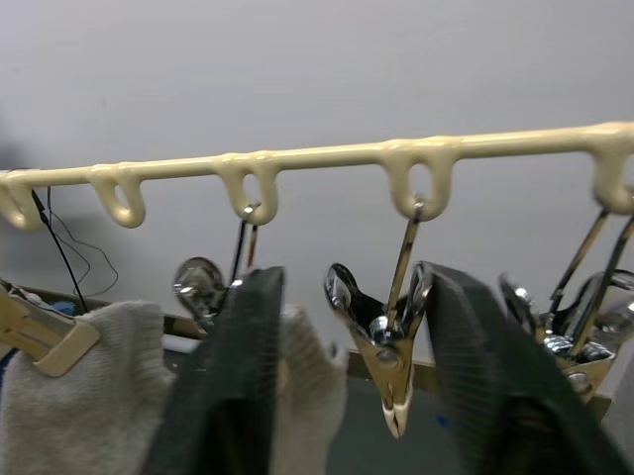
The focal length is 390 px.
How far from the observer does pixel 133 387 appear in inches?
4.87

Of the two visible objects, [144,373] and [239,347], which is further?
[144,373]

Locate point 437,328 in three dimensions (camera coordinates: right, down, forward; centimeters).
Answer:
(2.8, 2.1, 8.8)

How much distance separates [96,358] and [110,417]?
0.019 meters

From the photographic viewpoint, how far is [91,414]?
11.8cm

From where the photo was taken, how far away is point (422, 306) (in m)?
0.097

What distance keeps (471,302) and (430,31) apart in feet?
2.151

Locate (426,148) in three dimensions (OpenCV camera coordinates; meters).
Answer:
(0.029, -0.023, 0.103)

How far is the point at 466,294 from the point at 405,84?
659 mm

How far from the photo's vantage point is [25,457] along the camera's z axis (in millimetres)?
131

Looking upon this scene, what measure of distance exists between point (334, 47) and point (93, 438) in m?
0.681

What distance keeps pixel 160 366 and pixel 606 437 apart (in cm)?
12.0

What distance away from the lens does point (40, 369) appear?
0.116 metres

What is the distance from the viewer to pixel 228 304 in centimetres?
7.6

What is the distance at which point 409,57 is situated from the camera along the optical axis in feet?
2.112

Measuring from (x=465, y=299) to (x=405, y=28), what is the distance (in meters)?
0.658

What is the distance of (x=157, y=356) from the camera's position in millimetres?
128

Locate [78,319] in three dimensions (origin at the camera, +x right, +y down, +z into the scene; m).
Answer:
(-0.075, 0.027, 0.121)

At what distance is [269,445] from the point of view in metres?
0.067
